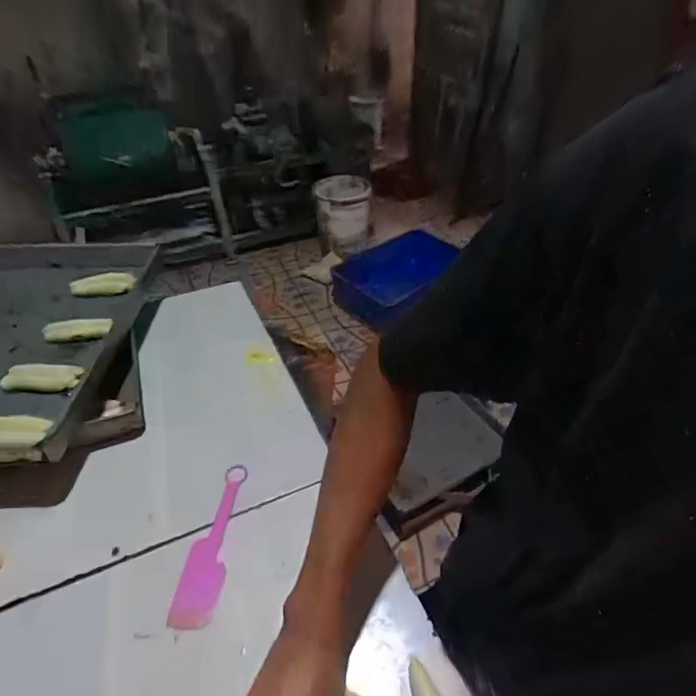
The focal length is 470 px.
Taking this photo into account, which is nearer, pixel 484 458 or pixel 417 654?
pixel 417 654

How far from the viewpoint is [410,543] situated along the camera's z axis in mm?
1405

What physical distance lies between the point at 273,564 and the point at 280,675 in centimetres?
13.7

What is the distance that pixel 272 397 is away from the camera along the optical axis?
74.4 centimetres

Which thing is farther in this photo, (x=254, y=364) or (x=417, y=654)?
(x=254, y=364)

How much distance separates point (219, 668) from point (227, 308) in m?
0.665

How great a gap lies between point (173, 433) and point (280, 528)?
0.967 ft

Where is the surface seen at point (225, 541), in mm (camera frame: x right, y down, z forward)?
(-135, 215, 517)

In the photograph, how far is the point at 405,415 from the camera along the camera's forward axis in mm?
445

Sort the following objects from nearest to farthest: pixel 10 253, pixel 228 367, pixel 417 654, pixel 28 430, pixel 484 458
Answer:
pixel 417 654 < pixel 28 430 < pixel 10 253 < pixel 228 367 < pixel 484 458

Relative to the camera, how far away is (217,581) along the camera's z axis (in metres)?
0.490

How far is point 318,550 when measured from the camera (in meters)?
0.406

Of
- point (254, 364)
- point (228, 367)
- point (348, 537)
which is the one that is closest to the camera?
point (348, 537)

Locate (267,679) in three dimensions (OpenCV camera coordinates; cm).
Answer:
(-6.3, 26.2, 36.9)

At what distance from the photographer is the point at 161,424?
0.720 metres

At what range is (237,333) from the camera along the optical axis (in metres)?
1.011

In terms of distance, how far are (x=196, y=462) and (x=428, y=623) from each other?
17.82 inches

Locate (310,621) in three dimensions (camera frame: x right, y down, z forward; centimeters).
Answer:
(-3.1, 22.2, 38.0)

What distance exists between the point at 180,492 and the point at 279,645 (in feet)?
1.441

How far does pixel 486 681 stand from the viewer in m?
0.412

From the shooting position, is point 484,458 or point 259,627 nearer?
point 259,627

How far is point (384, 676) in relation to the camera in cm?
42.6

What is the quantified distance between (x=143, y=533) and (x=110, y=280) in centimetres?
43.0
